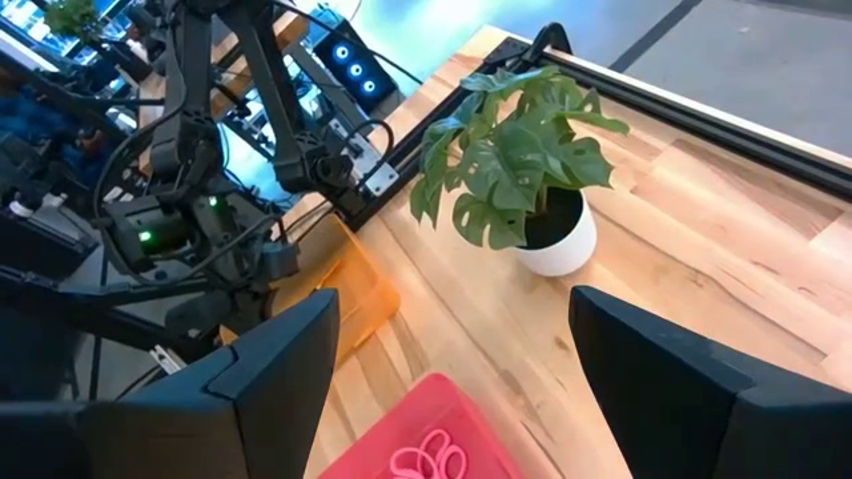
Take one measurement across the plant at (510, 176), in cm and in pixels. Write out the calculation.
True size ≈ 16.7 cm
Endpoints: (479, 246), (559, 69)
Size in the image = √((559 − 479)² + (246 − 69)²) = 194 px
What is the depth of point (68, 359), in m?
2.759
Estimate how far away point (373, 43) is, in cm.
285.8
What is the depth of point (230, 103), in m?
1.427
